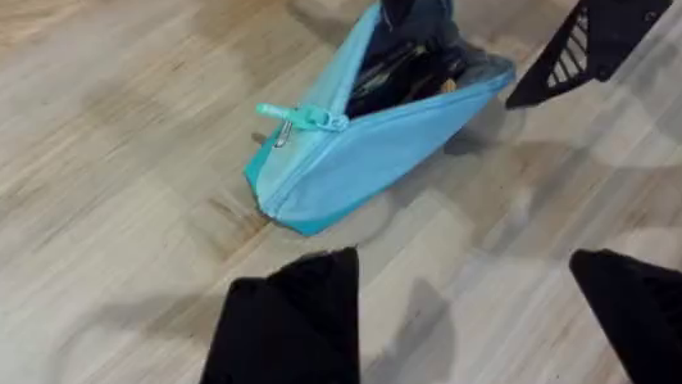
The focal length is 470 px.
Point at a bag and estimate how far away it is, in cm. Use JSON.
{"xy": [331, 158], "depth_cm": 30.2}
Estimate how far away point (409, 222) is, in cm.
40.7
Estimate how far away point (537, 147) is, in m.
0.46
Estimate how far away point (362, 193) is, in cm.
36.2
